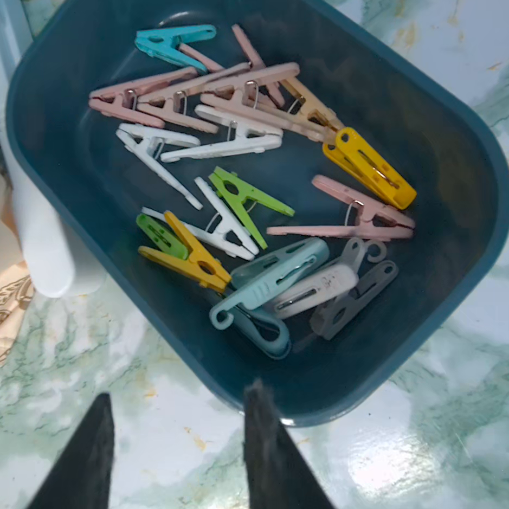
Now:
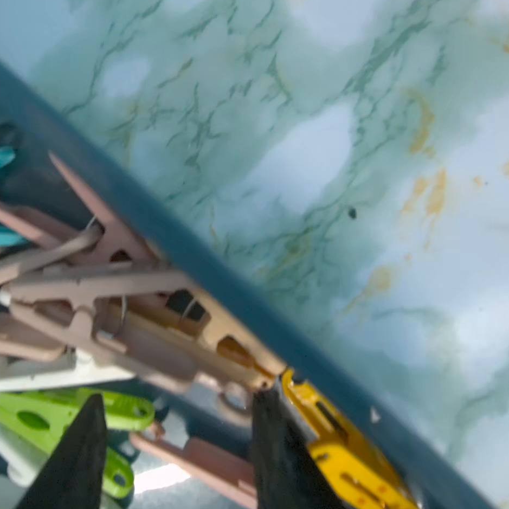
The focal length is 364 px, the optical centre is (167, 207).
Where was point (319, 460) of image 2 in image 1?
[345, 156]
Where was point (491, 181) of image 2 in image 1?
[440, 26]
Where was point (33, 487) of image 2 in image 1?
on the gripper
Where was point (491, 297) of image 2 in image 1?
hidden
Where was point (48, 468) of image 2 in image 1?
on the gripper
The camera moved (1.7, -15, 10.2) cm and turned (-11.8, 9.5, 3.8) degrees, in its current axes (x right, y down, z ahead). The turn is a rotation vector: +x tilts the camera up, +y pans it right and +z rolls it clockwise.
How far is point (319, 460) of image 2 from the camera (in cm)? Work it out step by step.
Match in image 1: (345, 156)
Lens distortion: small, but non-square pixels can throw off triangulation
Depth by eye ≈ 11.2 cm
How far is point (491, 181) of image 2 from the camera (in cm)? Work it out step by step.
Match in image 1: (440, 26)
Lens distortion: small, but non-square pixels can throw off triangulation
Depth by eye ≈ 11.6 cm
